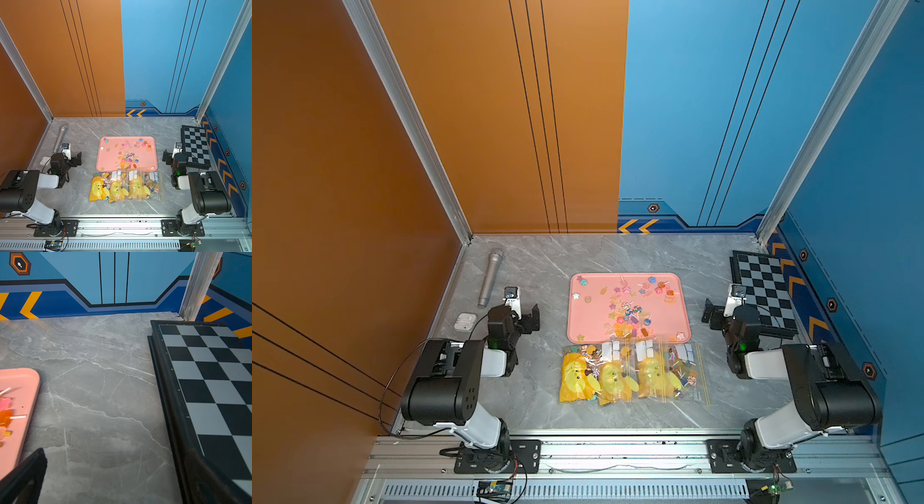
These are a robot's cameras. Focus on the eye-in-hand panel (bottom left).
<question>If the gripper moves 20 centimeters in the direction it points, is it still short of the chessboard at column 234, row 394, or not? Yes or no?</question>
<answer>No.</answer>
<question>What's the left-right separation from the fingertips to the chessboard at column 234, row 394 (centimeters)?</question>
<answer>Right by 14.7 centimeters.</answer>
